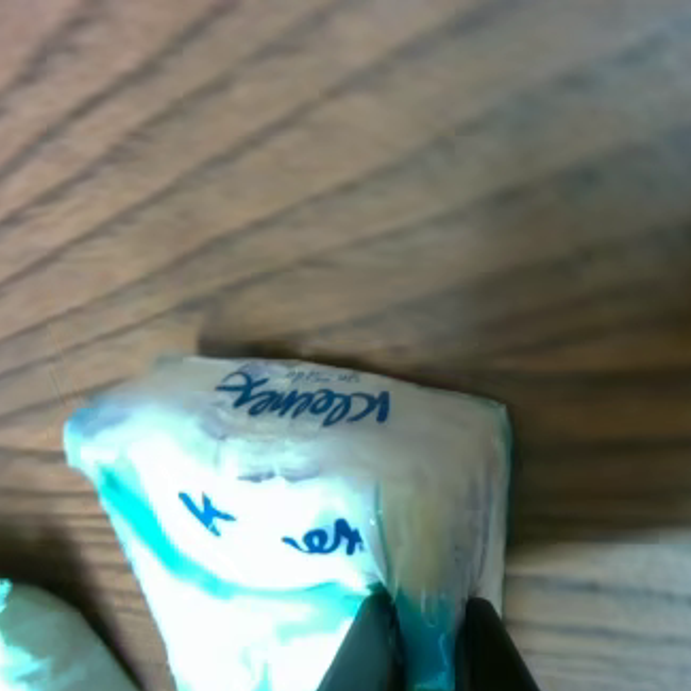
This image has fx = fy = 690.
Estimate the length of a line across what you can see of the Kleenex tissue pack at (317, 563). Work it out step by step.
Actual size ~ 5.6 cm
Edge pixels: (131, 558), (503, 569)
Size in pixels = sqrt((503 - 131)**2 + (569 - 558)**2) = 372 px
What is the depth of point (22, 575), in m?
0.185
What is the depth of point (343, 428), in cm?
8.5
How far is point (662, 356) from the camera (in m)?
0.075
